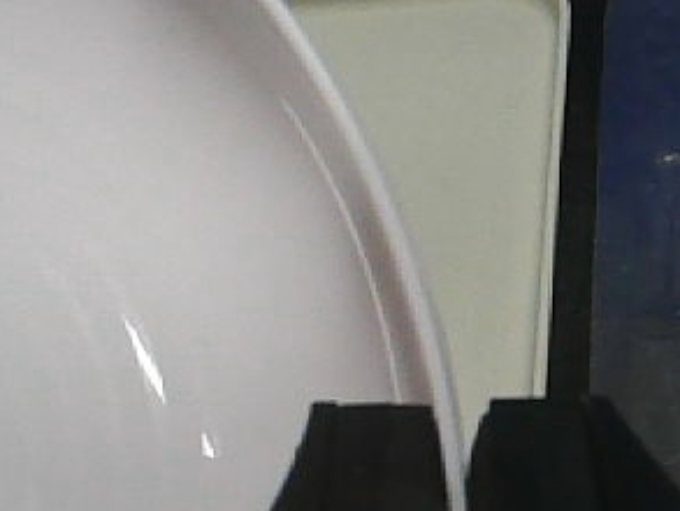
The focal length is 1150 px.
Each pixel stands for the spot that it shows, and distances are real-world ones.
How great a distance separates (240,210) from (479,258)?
0.21 m

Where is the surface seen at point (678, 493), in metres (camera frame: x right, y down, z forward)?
(0.028, 0.020, 0.095)

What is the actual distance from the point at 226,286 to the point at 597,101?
249mm

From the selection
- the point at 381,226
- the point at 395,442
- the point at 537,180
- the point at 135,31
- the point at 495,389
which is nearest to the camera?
the point at 395,442

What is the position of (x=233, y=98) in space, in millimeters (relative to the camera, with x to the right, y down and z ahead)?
(-14, -21, 154)

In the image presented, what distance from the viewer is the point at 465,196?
0.37 m

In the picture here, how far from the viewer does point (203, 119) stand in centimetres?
15.6

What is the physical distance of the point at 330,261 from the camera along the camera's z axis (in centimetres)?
15.0

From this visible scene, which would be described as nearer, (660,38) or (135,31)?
(135,31)

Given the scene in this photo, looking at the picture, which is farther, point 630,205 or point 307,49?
point 630,205

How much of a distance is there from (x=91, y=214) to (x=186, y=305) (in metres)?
0.02

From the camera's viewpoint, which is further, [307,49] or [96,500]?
[96,500]

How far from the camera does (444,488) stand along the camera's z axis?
9.9cm

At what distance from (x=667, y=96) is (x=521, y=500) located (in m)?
0.30

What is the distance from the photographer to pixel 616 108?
1.228 feet

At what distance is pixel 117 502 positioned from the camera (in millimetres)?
166

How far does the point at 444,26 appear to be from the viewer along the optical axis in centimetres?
41.8

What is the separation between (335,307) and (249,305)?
0.043ft

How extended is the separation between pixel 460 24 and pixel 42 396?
28.0 centimetres

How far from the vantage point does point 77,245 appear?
0.549 feet

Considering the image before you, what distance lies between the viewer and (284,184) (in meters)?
0.15

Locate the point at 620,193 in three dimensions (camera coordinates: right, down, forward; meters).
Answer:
(0.088, -0.019, 0.355)

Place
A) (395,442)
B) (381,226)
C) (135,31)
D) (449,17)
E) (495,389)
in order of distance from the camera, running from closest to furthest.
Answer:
(395,442), (381,226), (135,31), (495,389), (449,17)
